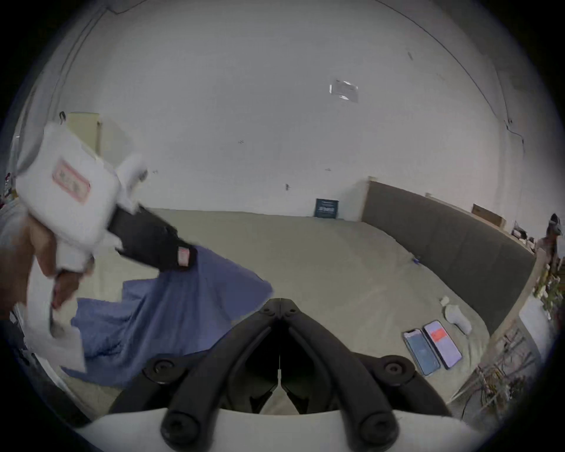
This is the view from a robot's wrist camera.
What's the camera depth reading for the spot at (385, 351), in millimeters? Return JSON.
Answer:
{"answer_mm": 264}
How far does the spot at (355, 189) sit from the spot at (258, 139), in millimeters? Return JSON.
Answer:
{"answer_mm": 795}
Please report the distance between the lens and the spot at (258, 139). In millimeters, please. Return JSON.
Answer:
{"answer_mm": 988}
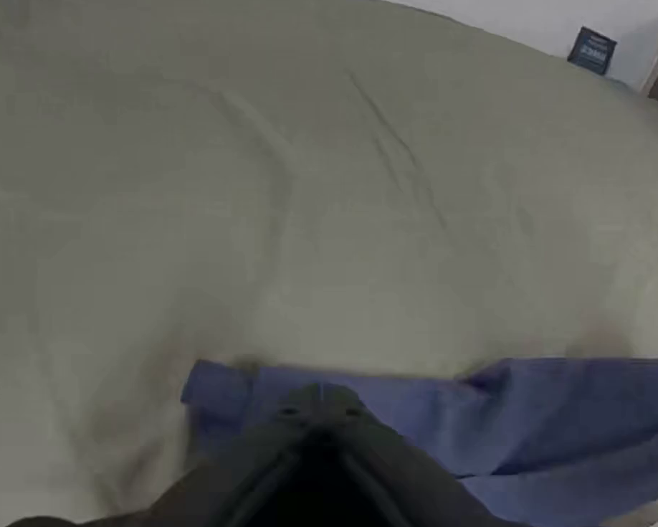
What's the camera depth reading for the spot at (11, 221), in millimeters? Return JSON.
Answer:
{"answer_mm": 256}
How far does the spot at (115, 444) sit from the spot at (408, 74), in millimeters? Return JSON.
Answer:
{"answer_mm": 602}
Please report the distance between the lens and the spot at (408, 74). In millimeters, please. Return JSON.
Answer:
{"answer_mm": 577}
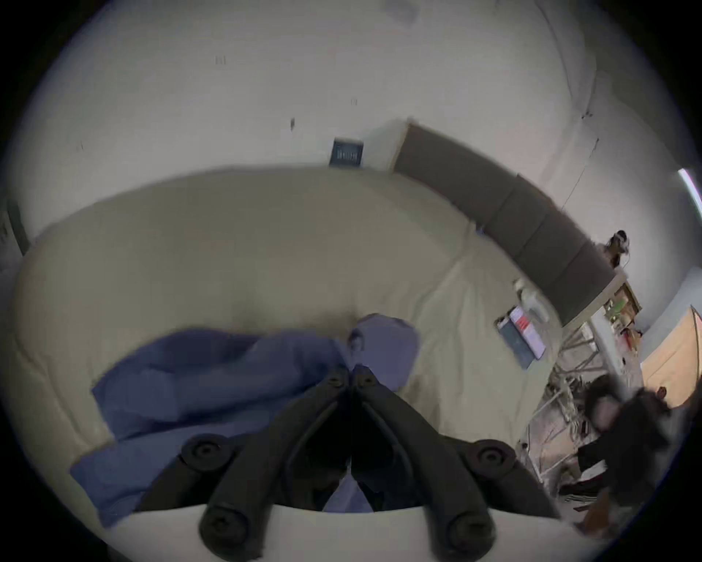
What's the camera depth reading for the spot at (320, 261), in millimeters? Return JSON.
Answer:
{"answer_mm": 392}
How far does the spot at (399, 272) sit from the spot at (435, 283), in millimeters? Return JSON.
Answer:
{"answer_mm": 87}
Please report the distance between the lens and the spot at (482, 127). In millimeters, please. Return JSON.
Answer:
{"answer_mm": 1195}
